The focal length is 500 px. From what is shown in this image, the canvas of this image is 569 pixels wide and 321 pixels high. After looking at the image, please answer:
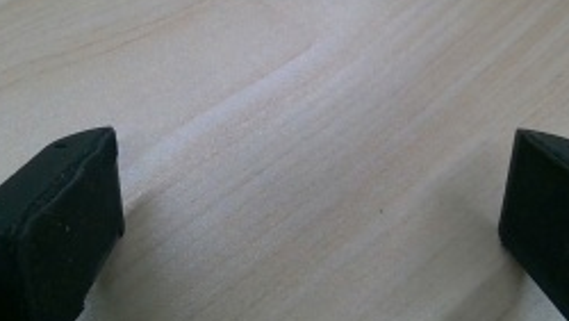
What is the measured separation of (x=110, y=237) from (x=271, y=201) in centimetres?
3.7

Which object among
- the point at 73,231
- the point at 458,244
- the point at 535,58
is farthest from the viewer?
the point at 535,58

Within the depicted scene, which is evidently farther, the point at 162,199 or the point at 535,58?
the point at 535,58

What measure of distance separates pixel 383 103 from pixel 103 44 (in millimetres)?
75

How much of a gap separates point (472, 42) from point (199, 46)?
7.4 cm

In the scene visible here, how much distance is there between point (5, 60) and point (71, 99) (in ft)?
0.073

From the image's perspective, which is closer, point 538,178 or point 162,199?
point 538,178

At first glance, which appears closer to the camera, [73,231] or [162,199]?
[73,231]

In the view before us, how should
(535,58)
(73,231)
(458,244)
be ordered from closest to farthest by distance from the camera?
(73,231), (458,244), (535,58)

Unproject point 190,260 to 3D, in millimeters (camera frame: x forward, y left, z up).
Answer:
(108, 21, -22)

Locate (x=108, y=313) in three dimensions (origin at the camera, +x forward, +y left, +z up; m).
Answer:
(0.103, 0.037, -0.032)

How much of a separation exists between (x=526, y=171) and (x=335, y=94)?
52 mm

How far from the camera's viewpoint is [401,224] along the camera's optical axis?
0.114 meters

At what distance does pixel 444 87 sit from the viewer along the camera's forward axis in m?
0.129

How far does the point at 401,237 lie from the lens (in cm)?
11.3

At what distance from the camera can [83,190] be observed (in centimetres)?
7.8

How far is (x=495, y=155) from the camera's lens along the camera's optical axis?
122mm

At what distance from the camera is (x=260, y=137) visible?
121 millimetres

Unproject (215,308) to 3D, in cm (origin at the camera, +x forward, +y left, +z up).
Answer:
(10.5, 1.5, -3.1)

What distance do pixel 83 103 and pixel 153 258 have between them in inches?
1.72

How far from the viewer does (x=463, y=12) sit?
0.139 m

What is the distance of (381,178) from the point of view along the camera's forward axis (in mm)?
118

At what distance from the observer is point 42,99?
0.121m
